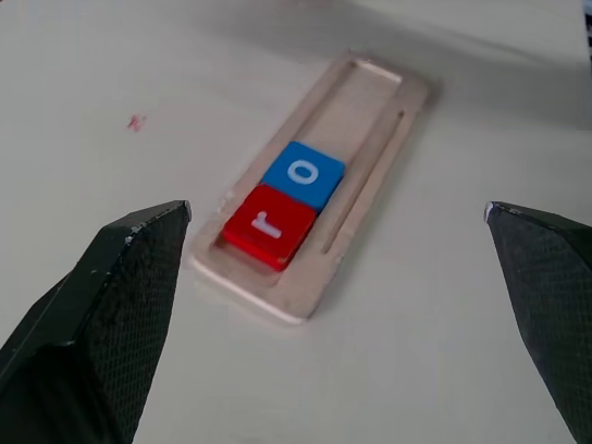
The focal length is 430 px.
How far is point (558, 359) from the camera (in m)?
0.07
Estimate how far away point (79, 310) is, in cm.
5.9
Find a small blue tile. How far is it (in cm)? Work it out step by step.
Position in the image: (306, 174)
Edge pixels: (277, 158), (333, 189)
Size in the image = sqrt((333 - 277)**2 + (189 - 158)**2) = 64 px
True size ~ 3.0 cm
Distance from the camera = focal length * true size / size in the image = 430 * 3.0 / 64 = 20.2 cm
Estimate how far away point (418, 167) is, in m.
0.22
